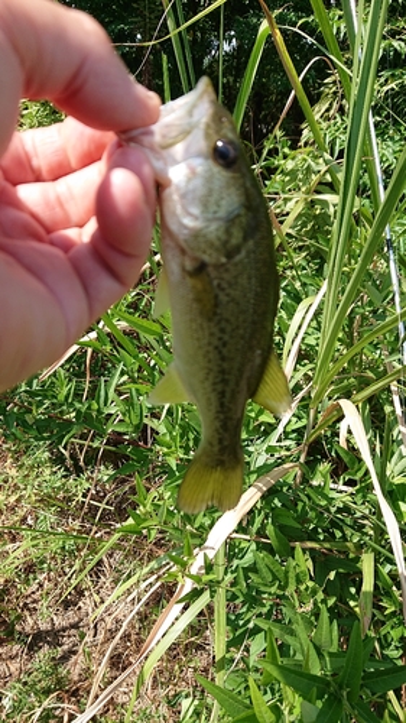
What is the distance between the camera and the leaf at (x=367, y=592)? Tell me briefly.
The leaf at (x=367, y=592) appears at a camera distance of 0.82 m.
How far into the scene is point (x=88, y=261), counting from the camera? Tell me briefly.
From the lens, point (x=88, y=261) is about 0.72 m away.
Measure the straight-line distance from the leaf at (x=367, y=592) to point (x=246, y=268). Tell me briefly.
The distance separating the leaf at (x=367, y=592) and point (x=246, y=268) is roughly 0.32 m.
